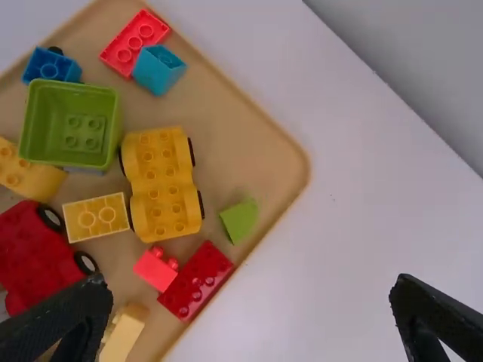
Operator: 0.2 m forward along the gripper axis — would that still leave it short of the small red brick @ 157,268?
a) Yes
b) No
Robot: b) No
Operator: How far laterally do the gripper fingers have to travel to be aligned with the dark red brick @ 196,280?
a) left: 0.04 m
b) right: 0.04 m
Robot: a) left: 0.04 m
Operator: How far left or right of the fingertips is the small red brick @ 157,268?
a) left: 0.07 m
b) right: 0.07 m
Robot: a) left: 0.07 m
Operator: I want to know the distance between the gripper fingertips and the yellow brick @ 96,218.
a) 0.19 m
b) 0.13 m
Robot: a) 0.19 m
Operator: How far ahead of your fingertips is the dark red brick @ 196,280, counting only the way the gripper faces?
a) 0.12 m
b) 0.05 m
Robot: a) 0.12 m
